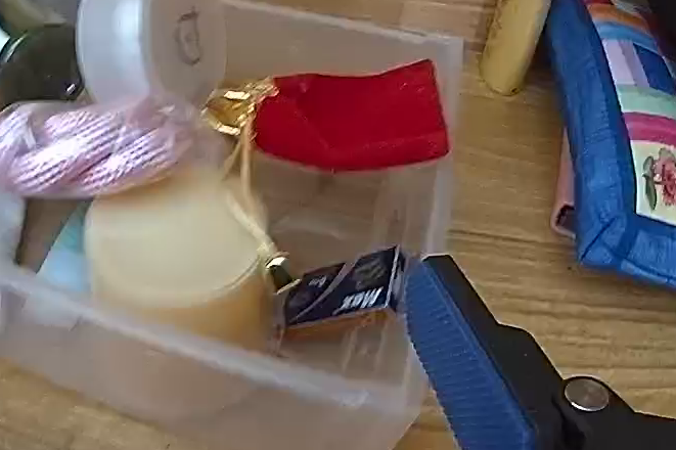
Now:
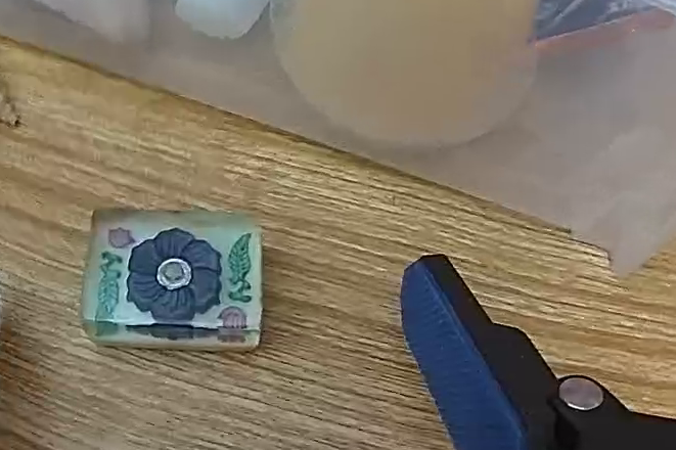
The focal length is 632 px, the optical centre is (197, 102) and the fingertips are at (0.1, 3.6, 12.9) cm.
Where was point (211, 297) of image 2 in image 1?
out of view
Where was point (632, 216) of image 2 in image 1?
out of view
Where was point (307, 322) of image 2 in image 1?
out of view
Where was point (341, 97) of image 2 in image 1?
[123, 386]
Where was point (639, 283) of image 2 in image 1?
out of view
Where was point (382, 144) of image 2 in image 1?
[156, 414]
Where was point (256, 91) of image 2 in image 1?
[69, 376]
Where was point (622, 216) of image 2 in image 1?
out of view
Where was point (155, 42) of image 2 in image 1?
[4, 339]
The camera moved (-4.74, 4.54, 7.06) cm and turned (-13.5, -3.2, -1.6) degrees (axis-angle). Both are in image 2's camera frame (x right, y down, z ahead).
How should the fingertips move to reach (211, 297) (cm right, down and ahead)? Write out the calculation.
Match in image 1: out of view, so can't triangulate
Depth by eye ≈ 11.6 cm
Right of the camera = (x - centre x) · depth / focal length = (211 - 197) · 11.6 / 632 = 0.3 cm
Down from the camera = (y - centre y) · depth / focal length = (297 - 102) · 11.6 / 632 = 3.6 cm
From the fingertips = (right, down, depth) - fingertips = (0.3, 3.6, 11.6) - (0.1, 3.6, 12.9) = (0.2, 0.0, -1.3) cm
Between the fingers? yes
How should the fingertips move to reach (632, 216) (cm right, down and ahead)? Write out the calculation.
Match in image 1: out of view, so can't triangulate
Depth by eye ≈ 11.3 cm
Right of the camera ≈ 9.5 cm
Down from the camera ≈ 2.5 cm
From the fingertips = (right, down, depth) - fingertips = (9.5, 2.5, 11.3) - (0.1, 3.6, 12.9) = (9.4, -1.1, -1.6) cm
Between the fingers? no
